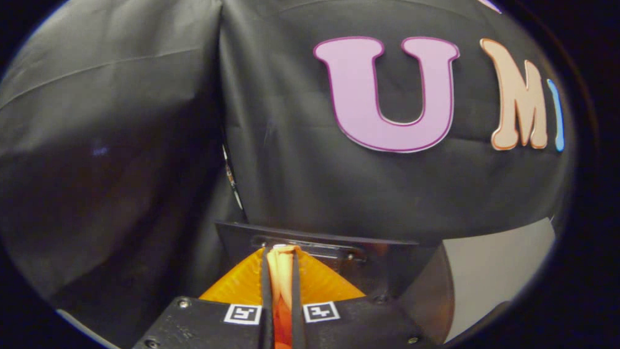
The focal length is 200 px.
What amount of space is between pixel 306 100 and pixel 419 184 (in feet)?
1.156

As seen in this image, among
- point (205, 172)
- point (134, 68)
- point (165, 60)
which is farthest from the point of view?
point (205, 172)

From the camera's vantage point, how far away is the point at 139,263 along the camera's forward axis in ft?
0.856

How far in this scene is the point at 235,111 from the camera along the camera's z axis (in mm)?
404

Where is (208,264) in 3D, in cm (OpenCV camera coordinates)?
(-26.4, 28.5, 44.2)

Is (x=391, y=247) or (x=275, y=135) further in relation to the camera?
(x=275, y=135)

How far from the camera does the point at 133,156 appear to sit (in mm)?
235

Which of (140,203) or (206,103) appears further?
(206,103)

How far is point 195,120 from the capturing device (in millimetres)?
342

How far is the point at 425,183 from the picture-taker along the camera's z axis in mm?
427

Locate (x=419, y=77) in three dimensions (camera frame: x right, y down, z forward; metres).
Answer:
(0.228, -0.217, 0.314)

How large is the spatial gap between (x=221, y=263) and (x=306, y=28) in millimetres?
716

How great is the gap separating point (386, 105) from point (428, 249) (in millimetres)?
464

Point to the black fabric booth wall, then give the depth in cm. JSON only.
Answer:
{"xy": [131, 126], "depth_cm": 21.8}

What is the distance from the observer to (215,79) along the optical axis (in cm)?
35.3

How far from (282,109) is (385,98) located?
0.242 m

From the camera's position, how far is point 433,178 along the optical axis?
1.354 feet

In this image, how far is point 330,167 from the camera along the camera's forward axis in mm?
496
